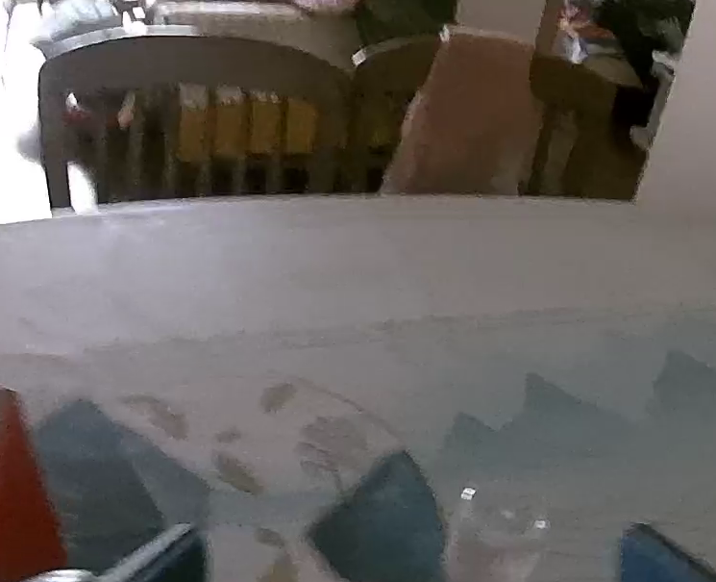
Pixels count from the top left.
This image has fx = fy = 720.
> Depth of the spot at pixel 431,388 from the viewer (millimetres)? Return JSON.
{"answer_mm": 449}
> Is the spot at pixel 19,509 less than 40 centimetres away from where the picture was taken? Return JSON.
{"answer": true}
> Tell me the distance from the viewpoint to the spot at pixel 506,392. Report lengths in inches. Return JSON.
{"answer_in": 17.9}
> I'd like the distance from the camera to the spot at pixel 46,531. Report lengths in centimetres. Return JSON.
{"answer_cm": 27.8}
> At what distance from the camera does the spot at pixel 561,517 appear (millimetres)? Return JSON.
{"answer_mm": 371}
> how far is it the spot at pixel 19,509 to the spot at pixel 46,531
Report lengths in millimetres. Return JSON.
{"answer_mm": 40}
